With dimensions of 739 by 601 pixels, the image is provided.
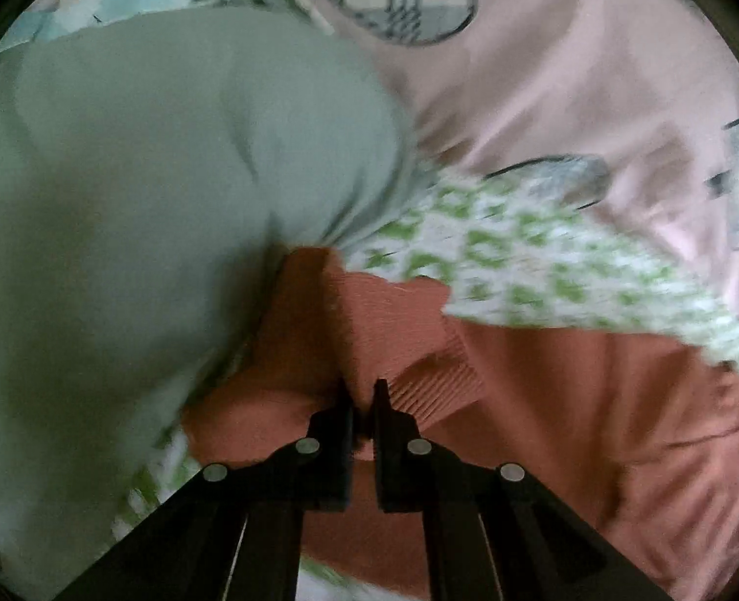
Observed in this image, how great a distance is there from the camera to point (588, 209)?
265mm

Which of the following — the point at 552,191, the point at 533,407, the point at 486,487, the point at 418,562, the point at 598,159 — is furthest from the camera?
the point at 552,191

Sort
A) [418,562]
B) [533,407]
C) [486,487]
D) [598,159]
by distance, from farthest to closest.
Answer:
[598,159] → [533,407] → [418,562] → [486,487]

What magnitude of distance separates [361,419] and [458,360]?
0.263 ft

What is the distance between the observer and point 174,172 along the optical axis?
11.6 cm

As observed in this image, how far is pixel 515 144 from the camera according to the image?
0.247m

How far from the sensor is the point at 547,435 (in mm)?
142

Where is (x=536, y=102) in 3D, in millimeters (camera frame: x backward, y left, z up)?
(-204, -155, 184)

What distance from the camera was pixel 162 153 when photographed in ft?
0.353

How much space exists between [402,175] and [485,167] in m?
0.093

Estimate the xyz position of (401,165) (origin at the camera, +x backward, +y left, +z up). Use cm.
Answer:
(-27.2, -3.1, 13.1)

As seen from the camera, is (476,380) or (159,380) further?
(476,380)

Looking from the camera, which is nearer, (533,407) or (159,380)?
(159,380)

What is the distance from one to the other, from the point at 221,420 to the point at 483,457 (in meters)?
0.134

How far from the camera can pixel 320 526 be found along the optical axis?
115 millimetres

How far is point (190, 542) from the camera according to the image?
0.126ft

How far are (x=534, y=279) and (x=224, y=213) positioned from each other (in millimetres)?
227

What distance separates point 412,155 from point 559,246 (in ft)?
0.573

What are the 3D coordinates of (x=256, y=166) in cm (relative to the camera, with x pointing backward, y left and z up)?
(-15.7, 6.6, 7.9)

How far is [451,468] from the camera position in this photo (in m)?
0.067

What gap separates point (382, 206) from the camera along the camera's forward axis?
0.250 metres

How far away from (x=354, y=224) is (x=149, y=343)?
16.8 cm
